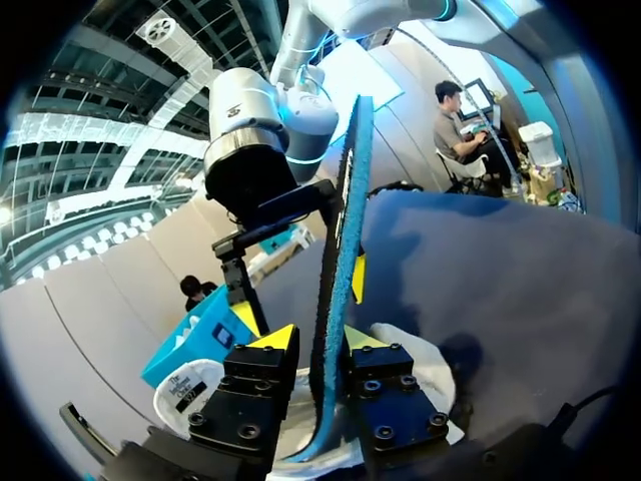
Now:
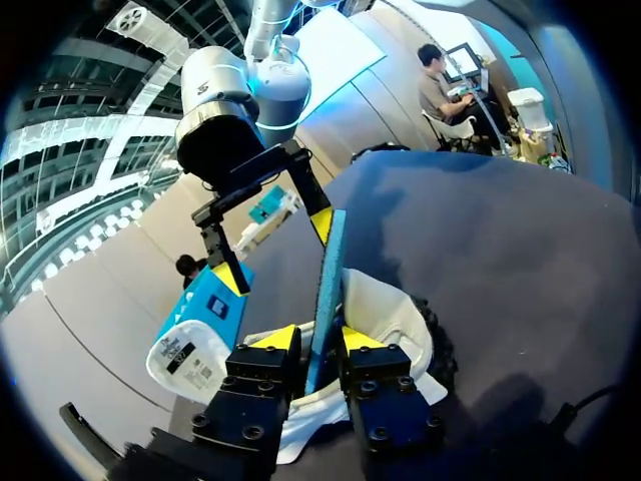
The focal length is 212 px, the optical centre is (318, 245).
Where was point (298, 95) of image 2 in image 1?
[327, 130]
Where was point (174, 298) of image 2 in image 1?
[177, 318]
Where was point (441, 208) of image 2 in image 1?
[459, 255]
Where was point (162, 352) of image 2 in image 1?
[171, 390]
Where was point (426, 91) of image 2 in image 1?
[440, 130]
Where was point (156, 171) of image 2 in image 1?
[170, 188]
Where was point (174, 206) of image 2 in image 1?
[184, 225]
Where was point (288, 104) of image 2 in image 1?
[316, 138]
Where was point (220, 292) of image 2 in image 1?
[227, 321]
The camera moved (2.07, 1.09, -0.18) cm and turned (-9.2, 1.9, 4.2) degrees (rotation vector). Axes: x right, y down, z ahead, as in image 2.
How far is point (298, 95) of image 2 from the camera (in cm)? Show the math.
Same point in image 1: (327, 130)
Lens distortion: too large to triangulate
Estimated depth ≈ 27.0 cm
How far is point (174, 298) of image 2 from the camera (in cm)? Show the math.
Same point in image 1: (177, 318)
Lens distortion: too large to triangulate
Estimated depth ≈ 180.9 cm
